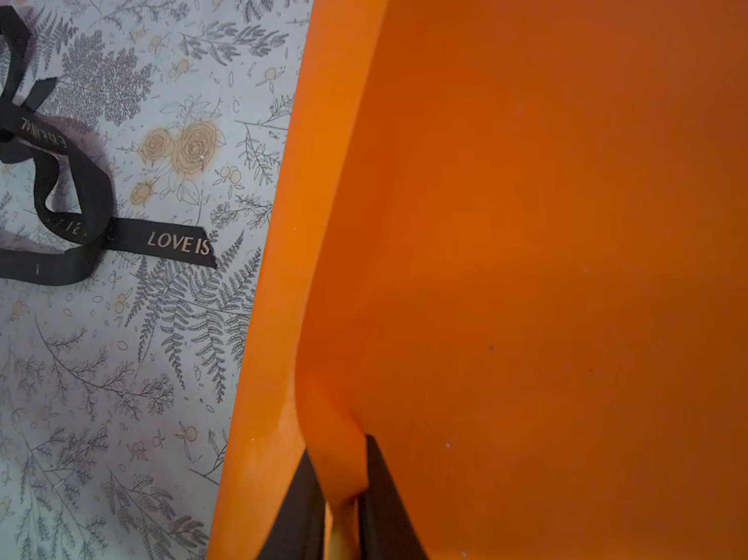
end effector aim correction toward the black ribbon (centimeters; count left and down as positive):
31.1, -5.4
the black ribbon depth along approach from fingertips (centimeters):
28.5
